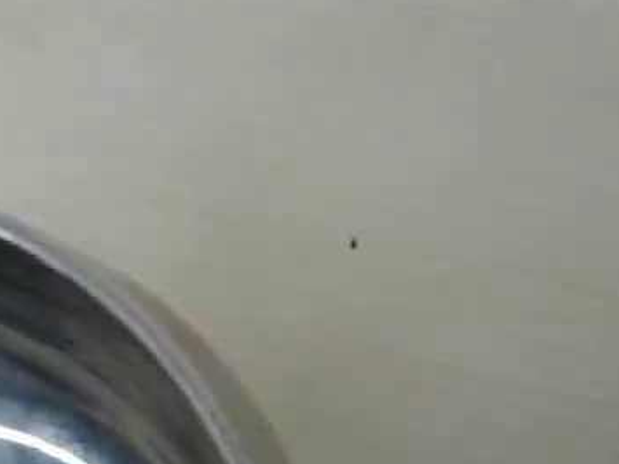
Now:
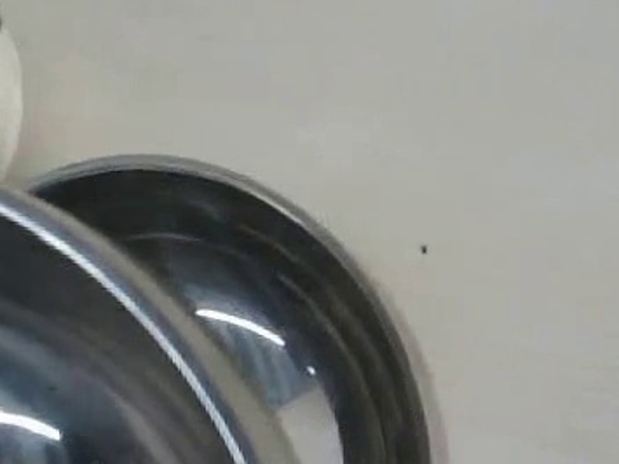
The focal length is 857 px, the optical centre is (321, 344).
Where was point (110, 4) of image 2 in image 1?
out of view
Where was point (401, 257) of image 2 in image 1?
[325, 254]
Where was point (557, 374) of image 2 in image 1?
[515, 409]
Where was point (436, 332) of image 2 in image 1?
[366, 351]
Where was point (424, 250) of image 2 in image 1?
[354, 245]
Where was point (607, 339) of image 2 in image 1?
[580, 367]
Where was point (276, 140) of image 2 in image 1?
[171, 101]
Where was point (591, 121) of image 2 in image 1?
[566, 93]
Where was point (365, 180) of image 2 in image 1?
[282, 156]
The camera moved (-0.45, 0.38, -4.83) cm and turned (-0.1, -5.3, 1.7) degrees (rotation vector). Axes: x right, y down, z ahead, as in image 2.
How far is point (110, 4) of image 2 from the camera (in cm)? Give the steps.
In image 1: out of view, so can't triangulate
Depth ≈ 27.0 cm
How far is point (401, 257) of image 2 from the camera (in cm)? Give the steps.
In image 1: (325, 254)
Lens distortion: small
With the camera's turn undone = (325, 254) rotated by (0.1, 5.3, -1.7) degrees = (402, 251)
Parallax in y = 251 - 257 = -6 px, too small to triangulate
Depth ≈ 22.7 cm
